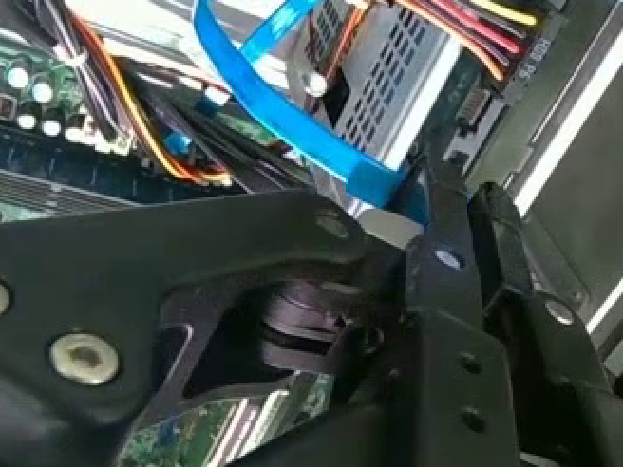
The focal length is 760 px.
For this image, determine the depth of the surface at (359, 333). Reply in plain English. Estimated at 11.8cm.
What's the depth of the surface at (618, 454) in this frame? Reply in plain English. Around 8.6cm.
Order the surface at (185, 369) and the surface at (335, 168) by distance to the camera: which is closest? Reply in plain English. The surface at (185, 369) is in front.
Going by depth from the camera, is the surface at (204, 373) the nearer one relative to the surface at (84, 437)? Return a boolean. False
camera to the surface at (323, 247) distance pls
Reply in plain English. 11.2cm, roughly.
